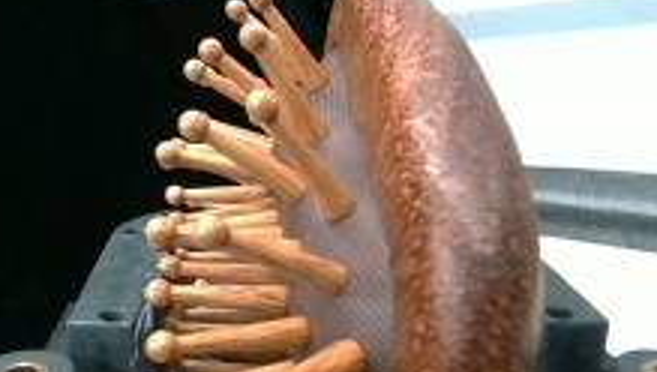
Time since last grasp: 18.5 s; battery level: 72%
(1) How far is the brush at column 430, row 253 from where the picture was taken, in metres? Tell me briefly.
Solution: 0.07 m, roughly.
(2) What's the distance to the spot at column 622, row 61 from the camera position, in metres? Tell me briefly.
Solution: Roughly 1.40 m from the viewpoint.
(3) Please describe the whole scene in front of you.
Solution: A brown wooden brush with round-tipped wooden pins fills the middle of my view, very close to the camera. Dark grey parts of the gripper show on both sides near the bottom. The background is black on the left and mostly white on the right, with a grey bar crossing it.
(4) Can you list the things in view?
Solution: I can see a wooden brush, dark gripper parts behind it, and a black and white background with a grey bar on the right.
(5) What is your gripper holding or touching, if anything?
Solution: My gripper appears to be holding a wooden brush.
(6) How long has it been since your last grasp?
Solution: It has been 18.5 seconds since my last grasp.
